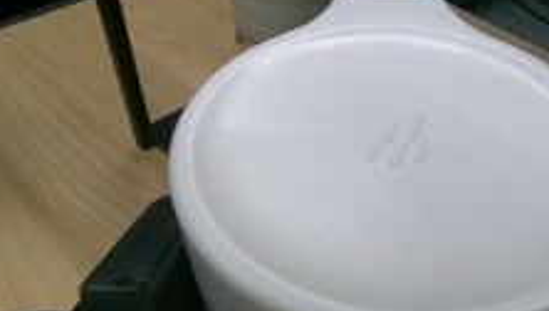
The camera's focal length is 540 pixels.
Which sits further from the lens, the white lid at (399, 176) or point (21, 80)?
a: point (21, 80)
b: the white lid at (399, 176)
a
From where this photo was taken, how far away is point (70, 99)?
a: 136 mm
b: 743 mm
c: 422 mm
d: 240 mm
c
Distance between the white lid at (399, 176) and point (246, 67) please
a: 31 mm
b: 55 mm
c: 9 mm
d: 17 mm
a
